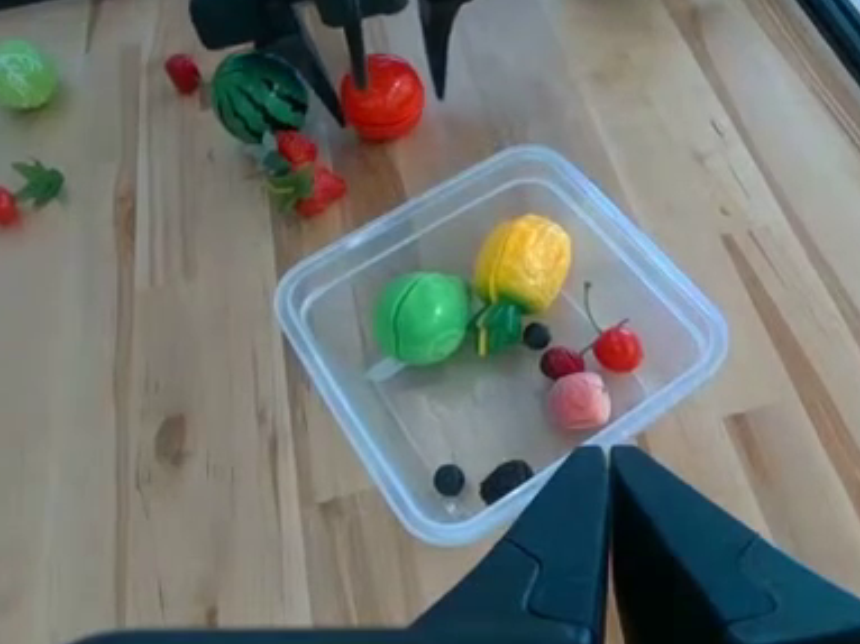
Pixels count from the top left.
For the pink ball at (578, 393) to be kept by the crop, which half of the frame should be trimmed off, left or right?
Left
If this photo were printed on thin paper and held up to a light, would the yellow fruit at (522, 263) look to the right or left of the green round fruit at (14, 66) when seen from the back?
Left
Looking from the camera, should the label 'the pink ball at (578, 393) is on the left of the green round fruit at (14, 66)' be rejected?
Yes
If the photo is rotated 90 degrees clockwise, which ends up farther right: the pink ball at (578, 393) or the green round fruit at (14, 66)?
The green round fruit
